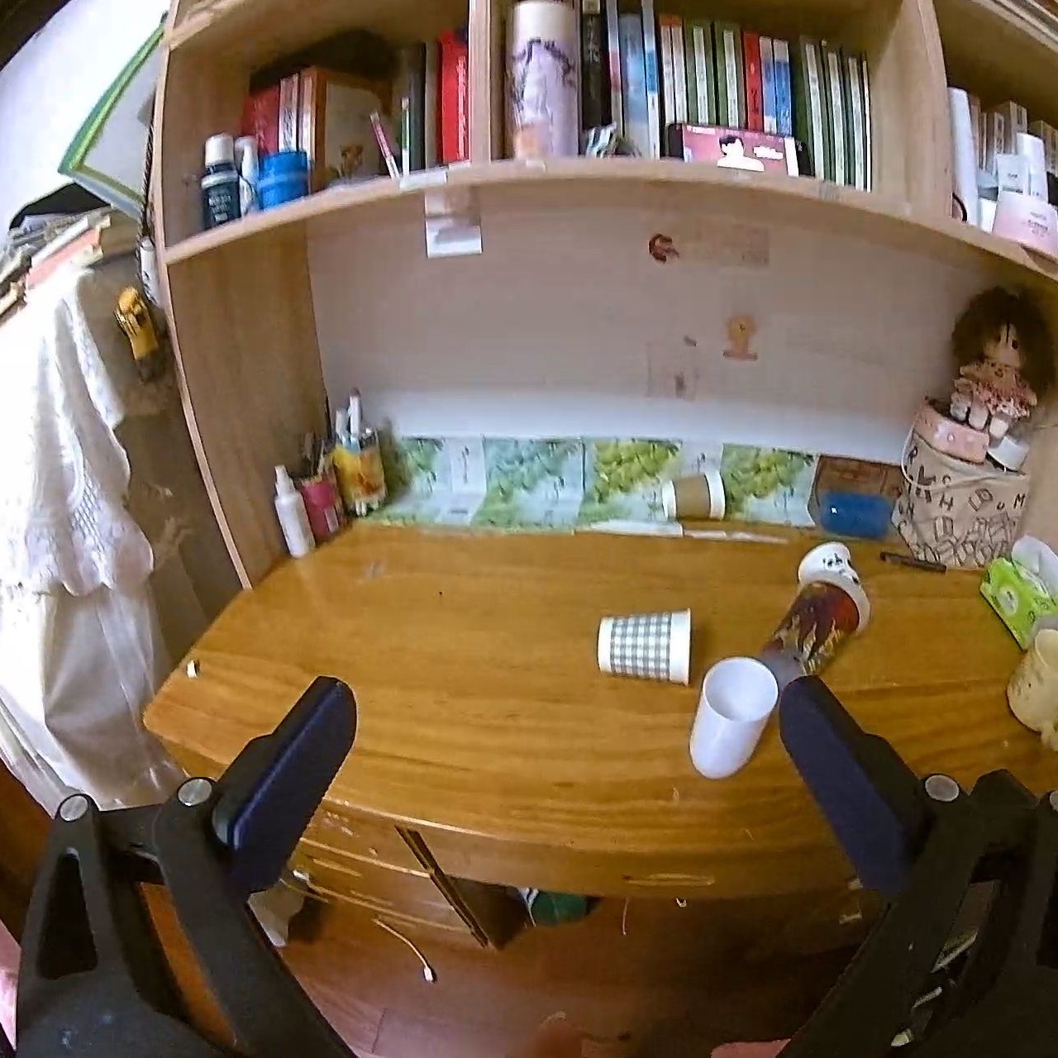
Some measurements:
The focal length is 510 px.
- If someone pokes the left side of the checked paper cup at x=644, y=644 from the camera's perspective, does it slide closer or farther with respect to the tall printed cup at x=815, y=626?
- Closer
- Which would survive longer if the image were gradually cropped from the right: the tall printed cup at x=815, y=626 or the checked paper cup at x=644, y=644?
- The checked paper cup
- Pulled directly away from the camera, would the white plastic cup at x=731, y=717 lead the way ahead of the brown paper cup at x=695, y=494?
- No
